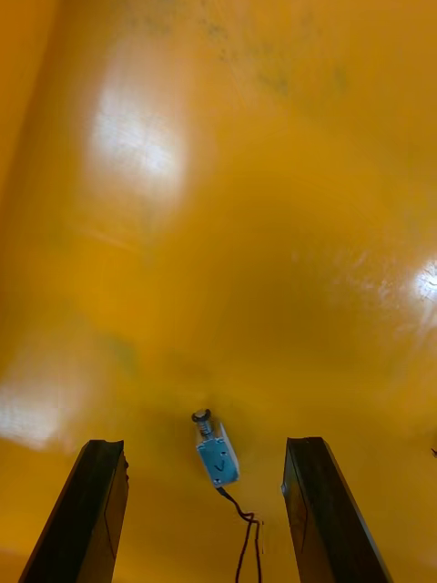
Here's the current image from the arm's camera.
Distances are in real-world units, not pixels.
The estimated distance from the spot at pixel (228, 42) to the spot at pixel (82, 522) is 13 cm.
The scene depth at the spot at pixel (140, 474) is 14 cm.
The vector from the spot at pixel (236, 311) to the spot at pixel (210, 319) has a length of 1 cm.
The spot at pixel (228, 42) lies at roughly 10 cm from the camera.
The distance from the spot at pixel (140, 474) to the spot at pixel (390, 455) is 10 cm.
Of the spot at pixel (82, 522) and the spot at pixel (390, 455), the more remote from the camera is the spot at pixel (390, 455).
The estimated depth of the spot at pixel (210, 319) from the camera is 12 cm.
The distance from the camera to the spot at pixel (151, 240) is 12 cm.
